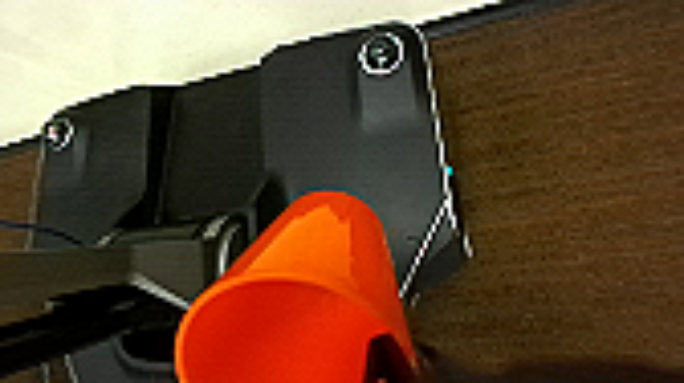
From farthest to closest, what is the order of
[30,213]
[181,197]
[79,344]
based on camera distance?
1. [30,213]
2. [181,197]
3. [79,344]

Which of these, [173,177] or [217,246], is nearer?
[217,246]

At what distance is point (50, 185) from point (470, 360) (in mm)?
786

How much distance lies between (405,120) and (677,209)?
0.471 m

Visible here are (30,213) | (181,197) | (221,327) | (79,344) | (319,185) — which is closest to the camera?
(221,327)

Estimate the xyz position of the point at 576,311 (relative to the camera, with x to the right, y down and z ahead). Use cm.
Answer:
(36.4, 18.7, 56.9)

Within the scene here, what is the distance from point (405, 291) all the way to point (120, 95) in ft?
1.759

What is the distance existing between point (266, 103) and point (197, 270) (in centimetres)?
24.9

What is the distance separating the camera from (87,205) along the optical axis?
1.857 ft

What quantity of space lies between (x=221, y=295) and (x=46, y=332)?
21.6 centimetres

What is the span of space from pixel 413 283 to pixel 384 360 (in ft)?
1.057

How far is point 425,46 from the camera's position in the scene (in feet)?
1.475

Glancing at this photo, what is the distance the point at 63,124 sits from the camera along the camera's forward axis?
599 millimetres

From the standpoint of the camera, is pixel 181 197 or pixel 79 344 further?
pixel 181 197

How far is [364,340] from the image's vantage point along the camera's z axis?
17.1 cm

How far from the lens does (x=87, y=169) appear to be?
1.911 feet

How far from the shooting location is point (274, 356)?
0.160m

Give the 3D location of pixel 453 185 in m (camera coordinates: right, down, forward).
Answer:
(0.133, -0.007, 0.433)

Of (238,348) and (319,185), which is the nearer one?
(238,348)

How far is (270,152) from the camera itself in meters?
0.483

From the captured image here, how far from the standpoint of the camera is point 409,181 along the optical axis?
1.401 ft

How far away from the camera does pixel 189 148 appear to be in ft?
1.885

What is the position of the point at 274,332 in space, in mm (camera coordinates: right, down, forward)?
(-30, 64, 167)
